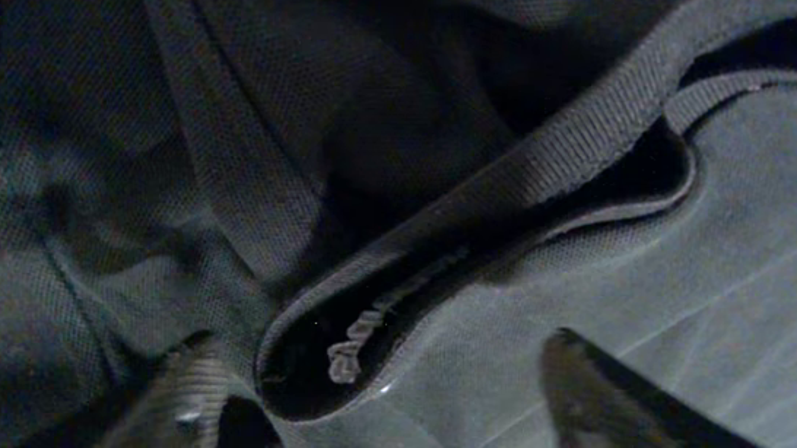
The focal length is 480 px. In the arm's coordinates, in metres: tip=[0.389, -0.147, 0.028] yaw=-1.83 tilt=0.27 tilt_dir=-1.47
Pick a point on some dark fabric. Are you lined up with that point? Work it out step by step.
Dark fabric: at (245, 111)
Going straight down, the gripper lands at: (365, 312)
Offset right in the image ≈ -0.022 m
Offset up in the image ≈ 0.045 m
Image right, in the arm's axes = (cos(yaw), sin(yaw)) = (cos(-1.83), sin(-1.83)) = (-0.256, -0.967)
Image up, in the arm's axes = (-sin(yaw), cos(yaw)) = (0.967, -0.256)
Move = offset right × image right + offset up × image up = -0.022 × (-0.256, -0.967) + 0.045 × (0.967, -0.256) = (0.049, 0.010) m
Goal = tip + move = (0.389, -0.147) + (0.049, 0.010) = (0.438, -0.137) m
Length of the move = √(0.049² + 0.010²) = 0.050 m
Lined up (within 0.02 m)? 0.050 ≥ 0.02, so no
